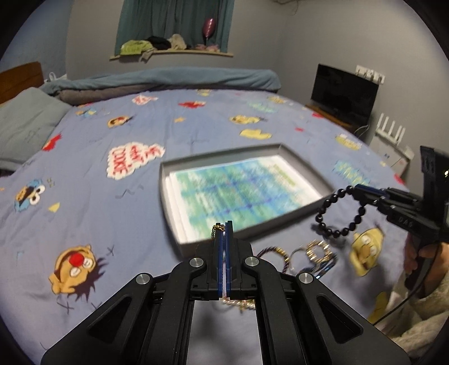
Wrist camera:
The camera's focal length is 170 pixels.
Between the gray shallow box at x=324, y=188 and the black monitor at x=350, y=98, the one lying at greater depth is the black monitor.
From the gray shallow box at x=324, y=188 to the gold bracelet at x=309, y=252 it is 15cm.
